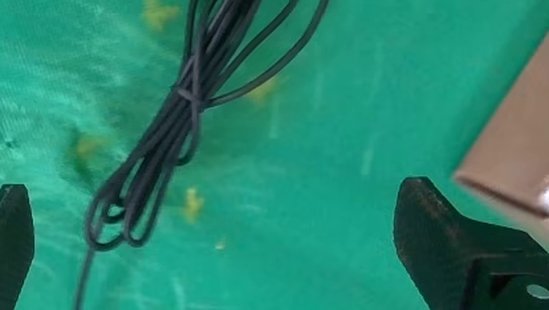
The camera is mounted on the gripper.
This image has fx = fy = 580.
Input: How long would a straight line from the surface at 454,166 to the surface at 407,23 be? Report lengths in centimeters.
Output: Measured in 3D, the distance from the surface at 454,166 to the surface at 407,23 is 8.6 centimeters.
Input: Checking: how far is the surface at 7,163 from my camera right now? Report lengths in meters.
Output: The surface at 7,163 sits 0.218 meters from the camera.
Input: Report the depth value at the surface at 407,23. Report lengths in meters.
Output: The camera sees the surface at 407,23 at a depth of 0.284 meters.
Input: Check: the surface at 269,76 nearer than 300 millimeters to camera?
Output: yes
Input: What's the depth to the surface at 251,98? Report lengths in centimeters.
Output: In camera coordinates, the surface at 251,98 has a depth of 25.9 centimeters.
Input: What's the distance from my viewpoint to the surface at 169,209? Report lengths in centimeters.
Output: In camera coordinates, the surface at 169,209 has a depth of 25.7 centimeters.
